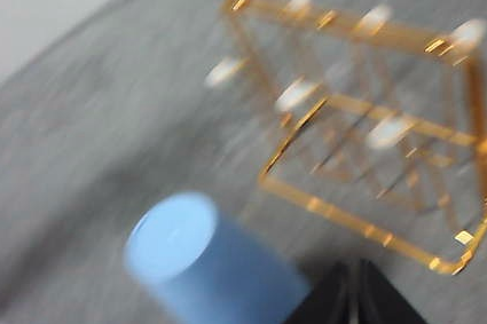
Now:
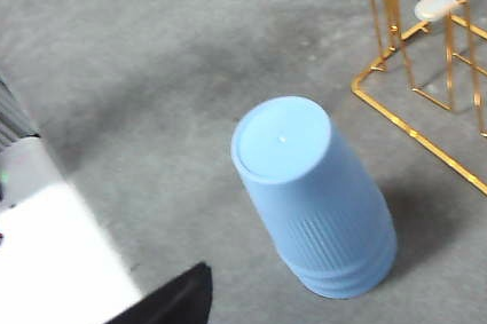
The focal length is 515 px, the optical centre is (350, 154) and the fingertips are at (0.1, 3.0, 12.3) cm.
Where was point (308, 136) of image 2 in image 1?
[196, 226]
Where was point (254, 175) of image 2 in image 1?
[152, 273]
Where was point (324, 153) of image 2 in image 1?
[213, 238]
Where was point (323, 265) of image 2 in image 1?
out of view
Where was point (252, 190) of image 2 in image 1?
[155, 288]
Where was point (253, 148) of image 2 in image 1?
[148, 249]
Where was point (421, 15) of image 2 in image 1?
[283, 106]
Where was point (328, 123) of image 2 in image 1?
[214, 210]
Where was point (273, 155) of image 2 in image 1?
[166, 250]
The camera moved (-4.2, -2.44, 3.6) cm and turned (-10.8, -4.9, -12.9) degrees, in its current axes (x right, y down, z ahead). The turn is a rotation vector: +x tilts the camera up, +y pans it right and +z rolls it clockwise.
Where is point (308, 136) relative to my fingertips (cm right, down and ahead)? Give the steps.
Match in image 1: (196, 226)
Lens distortion: small
Corrected for the turn = (196, 226) rotated by (10.8, 4.9, 12.9) degrees = (242, 98)
Shift in x = 242 - 308 = -66 px
Pixels from centre = 242 - 350 = -108 px
Depth = (focal length * move right - pixels from centre * move ahead) / shift = (515 * (-4.2) - (-108) * 3.6) / (-66) = (-2163 - (-388.8)) / (-66) = -1774.2 / (-66) = 26.9 cm
Right of the camera = (x - centre x) * depth / focal length = (308 - 350) * 26.9 / 515 = -2.2 cm
Down from the camera = (y - centre y) * depth / focal length = (136 - 154) * 26.9 / 515 = -0.9 cm
Offset = (right, down, depth) - fingertips = (-2.2, -0.9, 26.9) - (0.1, 3.0, 12.3) = (-2.3, -3.9, 14.6) cm
Between the fingers? no
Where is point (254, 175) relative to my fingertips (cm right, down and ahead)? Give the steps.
Match in image 1: (152, 273)
Lens distortion: small
Corrected for the turn = (152, 273) rotated by (10.8, 4.9, 12.9) degrees = (194, 133)
Shift in x = 194 - 254 = -60 px
Pixels from centre = 194 - 350 = -156 px
Depth = (focal length * move right - pixels from centre * move ahead) / shift = (515 * (-4.2) - (-156) * 3.6) / (-60) = (-2163 - (-561.6)) / (-60) = -1601.4 / (-60) = 26.7 cm
Right of the camera = (x - centre x) * depth / focal length = (254 - 350) * 26.7 / 515 = -5.0 cm
Down from the camera = (y - centre y) * depth / focal length = (175 - 154) * 26.7 / 515 = 1.1 cm
Offset = (right, down, depth) - fingertips = (-5.0, 1.1, 26.7) - (0.1, 3.0, 12.3) = (-5.1, -1.9, 14.4) cm
Between the fingers? no
